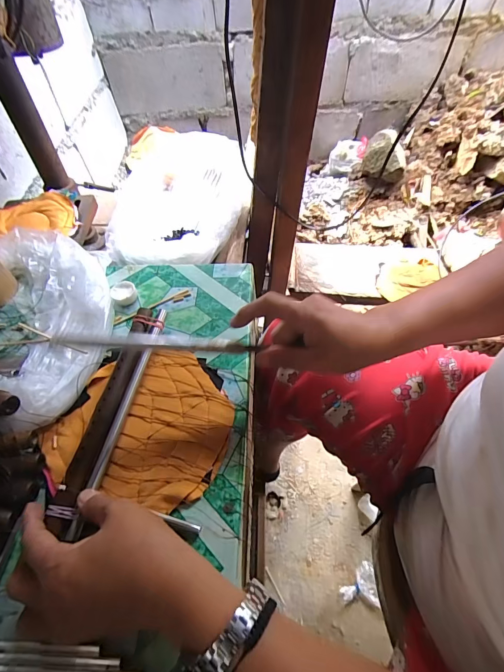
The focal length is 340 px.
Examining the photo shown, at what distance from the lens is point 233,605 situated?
214 millimetres

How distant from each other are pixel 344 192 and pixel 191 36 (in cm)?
76.1

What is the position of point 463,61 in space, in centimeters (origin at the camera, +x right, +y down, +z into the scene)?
(75.9, -98.5, 123.6)

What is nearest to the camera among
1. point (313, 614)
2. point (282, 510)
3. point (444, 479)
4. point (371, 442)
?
point (444, 479)

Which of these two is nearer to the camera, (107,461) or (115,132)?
(107,461)

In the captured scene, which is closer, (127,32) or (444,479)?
(444,479)

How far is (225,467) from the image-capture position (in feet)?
1.03

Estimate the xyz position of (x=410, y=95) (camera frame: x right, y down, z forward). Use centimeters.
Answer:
(60.3, -91.6, 131.1)

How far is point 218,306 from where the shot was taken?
1.406 feet

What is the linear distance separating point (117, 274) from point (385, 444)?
0.41 metres

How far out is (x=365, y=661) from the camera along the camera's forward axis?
8.44 inches

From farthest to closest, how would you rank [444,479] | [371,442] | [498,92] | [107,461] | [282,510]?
1. [498,92]
2. [282,510]
3. [371,442]
4. [107,461]
5. [444,479]

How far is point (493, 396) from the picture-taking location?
239mm

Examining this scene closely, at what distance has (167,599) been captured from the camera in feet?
0.69

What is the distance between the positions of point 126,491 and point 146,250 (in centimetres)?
36.4

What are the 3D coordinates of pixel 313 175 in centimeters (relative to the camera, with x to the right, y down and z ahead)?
(25.4, -66.5, 142.6)

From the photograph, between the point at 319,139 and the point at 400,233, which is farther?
the point at 319,139

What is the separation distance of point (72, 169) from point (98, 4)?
611 mm

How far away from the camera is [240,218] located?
64.4 cm

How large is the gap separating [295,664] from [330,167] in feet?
4.96

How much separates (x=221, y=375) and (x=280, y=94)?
1.429 ft

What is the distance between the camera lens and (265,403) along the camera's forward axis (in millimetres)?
506

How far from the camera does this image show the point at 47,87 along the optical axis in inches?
34.72
